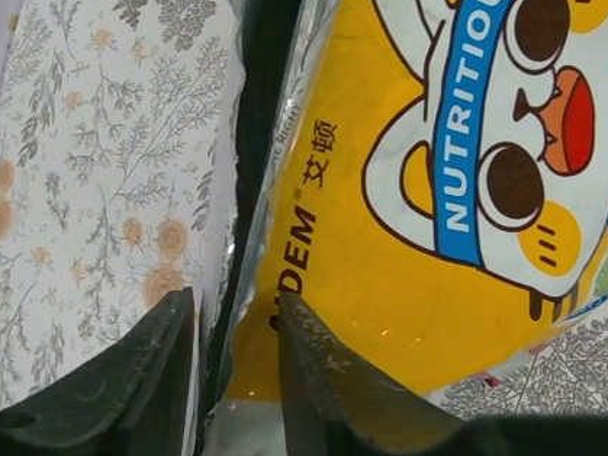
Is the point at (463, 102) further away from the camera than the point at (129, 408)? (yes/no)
yes
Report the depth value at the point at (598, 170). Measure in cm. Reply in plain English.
The range from the camera to the point at (598, 170) is 21 centimeters.
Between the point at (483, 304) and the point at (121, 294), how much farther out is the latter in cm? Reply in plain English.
Taking the point at (483, 304) as the reference, the point at (121, 294) is farther away by 30 centimeters.
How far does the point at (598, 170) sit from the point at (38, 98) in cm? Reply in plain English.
The direct distance between the point at (38, 98) and the point at (598, 170) works out to 47 centimeters.
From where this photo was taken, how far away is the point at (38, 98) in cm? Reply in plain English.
The distance between the camera and the point at (38, 98) comes out to 54 centimeters.
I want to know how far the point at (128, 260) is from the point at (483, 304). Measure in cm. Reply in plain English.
Measured point to point, the point at (128, 260) and the point at (483, 304) are 36 centimeters apart.
